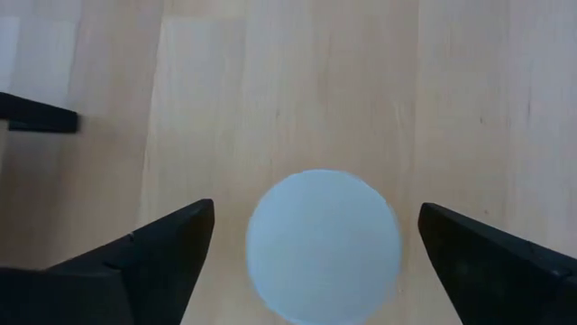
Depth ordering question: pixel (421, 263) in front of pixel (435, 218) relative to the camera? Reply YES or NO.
NO.
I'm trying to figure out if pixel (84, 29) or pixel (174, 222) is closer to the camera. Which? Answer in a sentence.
Of pixel (84, 29) and pixel (174, 222), the lower depth value goes to pixel (174, 222).
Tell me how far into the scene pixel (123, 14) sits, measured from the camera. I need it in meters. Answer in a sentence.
From the lens, pixel (123, 14) is about 0.164 metres away.
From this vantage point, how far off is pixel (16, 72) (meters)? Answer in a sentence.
From the viewpoint of this photo, pixel (16, 72) is 0.162 metres away.
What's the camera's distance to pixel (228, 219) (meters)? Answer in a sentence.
Along the camera's viewing axis, pixel (228, 219) is 0.151 metres out.
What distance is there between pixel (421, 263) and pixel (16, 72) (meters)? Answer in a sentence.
distance from pixel (421, 263) to pixel (16, 72) is roughly 0.242 metres
